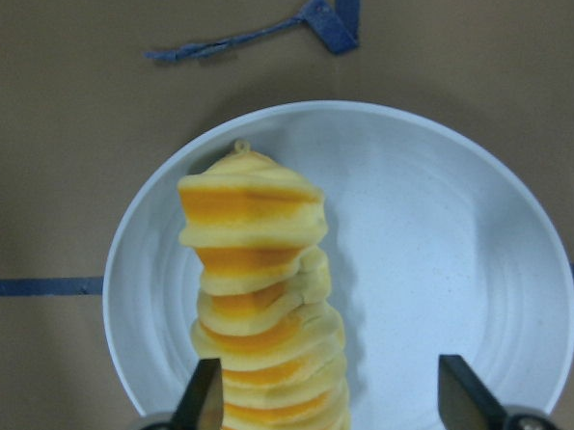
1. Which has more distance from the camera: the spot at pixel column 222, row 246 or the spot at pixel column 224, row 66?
In terms of distance to the camera, between the spot at pixel column 224, row 66 and the spot at pixel column 222, row 246 the larger belongs to the spot at pixel column 224, row 66.
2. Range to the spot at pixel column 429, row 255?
As far as I can tell, the spot at pixel column 429, row 255 is 19.7 centimeters from the camera.
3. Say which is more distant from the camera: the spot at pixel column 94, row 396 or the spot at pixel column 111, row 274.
Checking the spot at pixel column 94, row 396 against the spot at pixel column 111, row 274, the farther from the camera turns out to be the spot at pixel column 94, row 396.
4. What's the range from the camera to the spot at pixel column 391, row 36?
The spot at pixel column 391, row 36 is at a depth of 17.6 centimeters.
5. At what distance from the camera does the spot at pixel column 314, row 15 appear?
Relative to the camera, the spot at pixel column 314, row 15 sits at a depth of 17.7 centimeters.
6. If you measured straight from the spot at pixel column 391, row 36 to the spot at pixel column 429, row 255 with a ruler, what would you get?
Going straight from the spot at pixel column 391, row 36 to the spot at pixel column 429, row 255 covers 9.4 centimeters.
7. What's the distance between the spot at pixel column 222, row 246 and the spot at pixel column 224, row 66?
Straight-line distance, the spot at pixel column 222, row 246 to the spot at pixel column 224, row 66: 7.9 centimeters.
